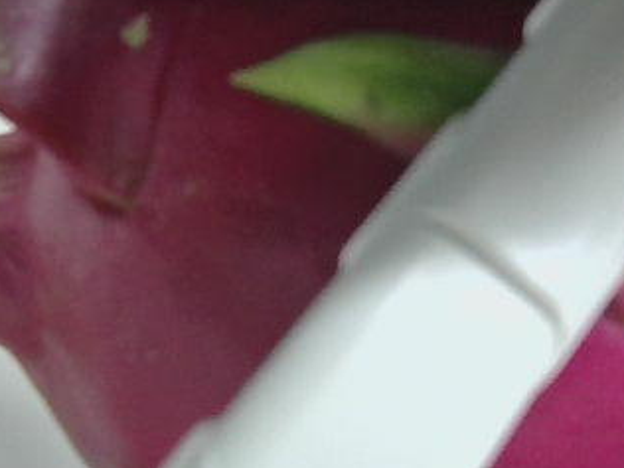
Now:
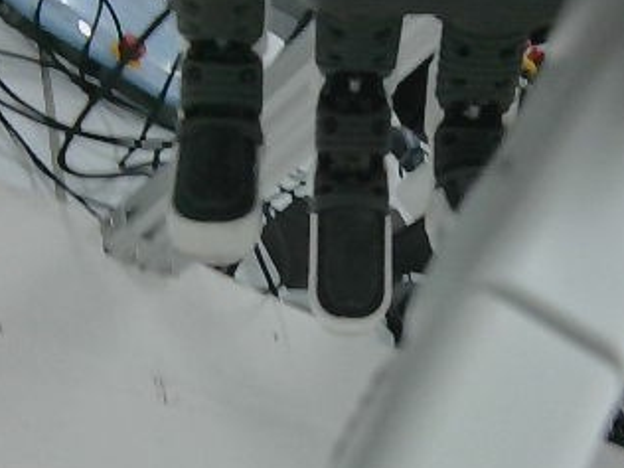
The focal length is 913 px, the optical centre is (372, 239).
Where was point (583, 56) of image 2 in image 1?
on the gripper
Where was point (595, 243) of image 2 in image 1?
moved
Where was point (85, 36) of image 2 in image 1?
out of view
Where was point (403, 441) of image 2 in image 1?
moved
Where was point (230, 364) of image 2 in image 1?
hidden
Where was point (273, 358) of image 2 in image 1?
hidden
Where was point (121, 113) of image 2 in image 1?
hidden
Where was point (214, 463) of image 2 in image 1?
hidden
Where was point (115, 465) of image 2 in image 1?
hidden
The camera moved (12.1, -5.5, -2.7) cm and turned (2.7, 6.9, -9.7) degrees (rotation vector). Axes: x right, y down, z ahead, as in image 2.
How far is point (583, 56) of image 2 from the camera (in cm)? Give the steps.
In image 1: it moves with the camera, so can't triangulate
Estimated depth ≈ 7.2 cm
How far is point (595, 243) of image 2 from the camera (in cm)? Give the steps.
In image 1: it moved, so can't triangulate
Estimated depth ≈ 6.6 cm
